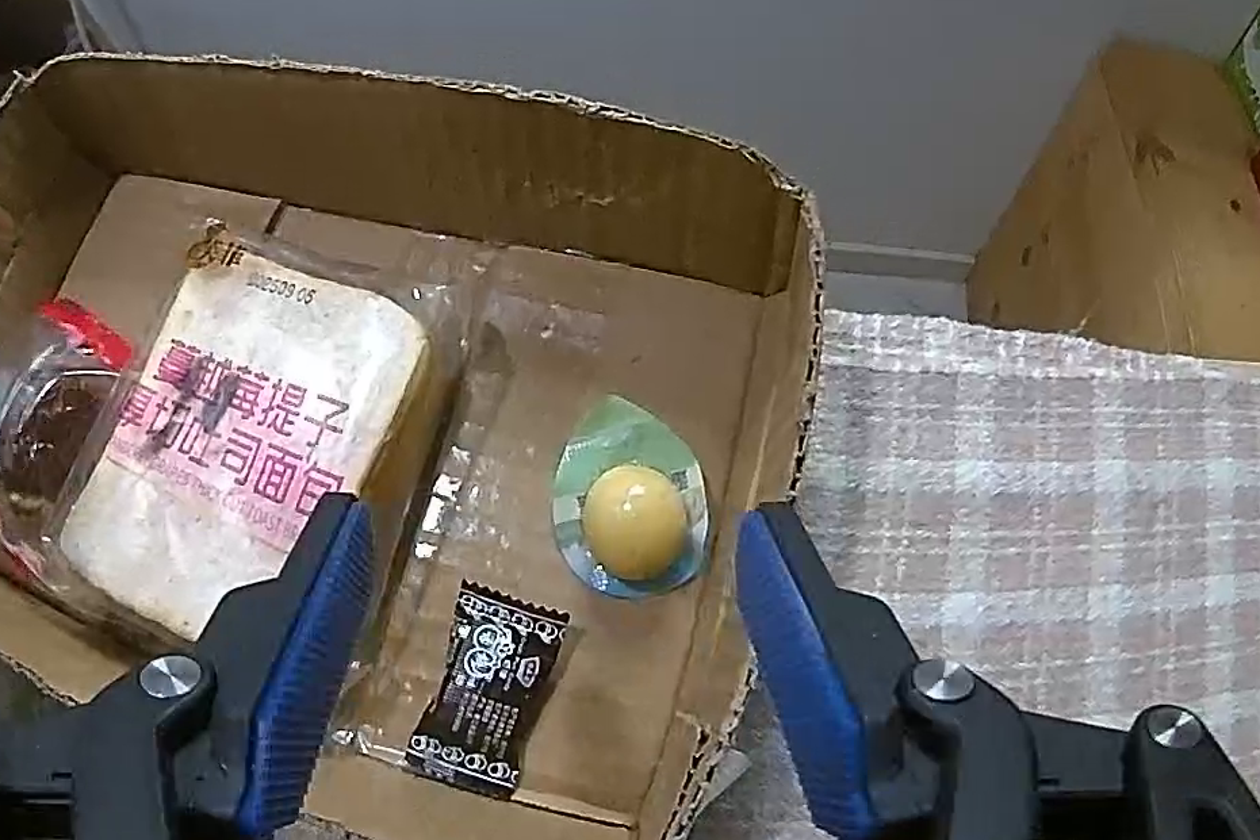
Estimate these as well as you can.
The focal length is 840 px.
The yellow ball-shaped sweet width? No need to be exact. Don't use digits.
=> Three centimetres.
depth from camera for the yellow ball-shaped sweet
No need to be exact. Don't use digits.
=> Twenty centimetres.
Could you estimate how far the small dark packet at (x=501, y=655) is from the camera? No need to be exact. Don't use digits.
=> Nineteen centimetres.
